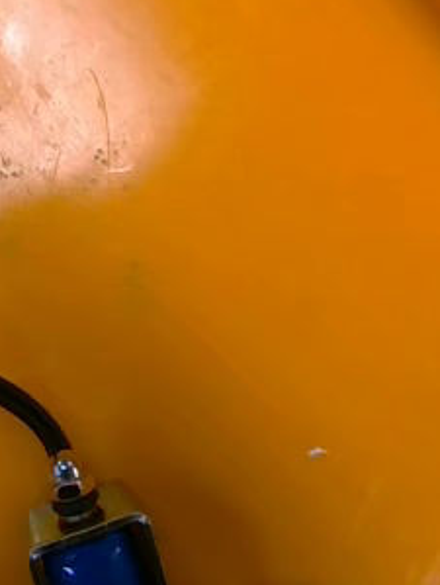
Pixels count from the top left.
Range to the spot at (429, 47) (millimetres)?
~116 mm
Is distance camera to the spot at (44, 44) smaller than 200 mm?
yes
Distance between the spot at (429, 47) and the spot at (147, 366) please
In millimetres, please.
~62 mm
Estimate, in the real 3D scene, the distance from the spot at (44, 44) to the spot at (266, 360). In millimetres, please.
~55 mm
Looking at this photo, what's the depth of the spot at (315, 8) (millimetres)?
~113 mm
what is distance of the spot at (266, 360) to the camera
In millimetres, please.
~112 mm
